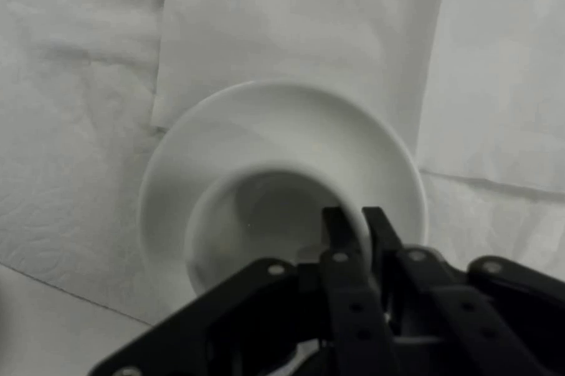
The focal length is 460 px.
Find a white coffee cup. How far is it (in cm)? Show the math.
Pixel: (254, 220)
Opposite edges: (184, 237), (358, 206)
Apparent span = sqrt((358 - 184)**2 + (237 - 206)**2) = 177 px
True span ~ 7.4 cm
Distance = focal length * true span / apparent span = 460 * 7.4 / 177 = 19.2 cm
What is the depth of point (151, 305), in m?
0.216
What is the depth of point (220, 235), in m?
0.200
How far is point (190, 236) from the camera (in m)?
0.194
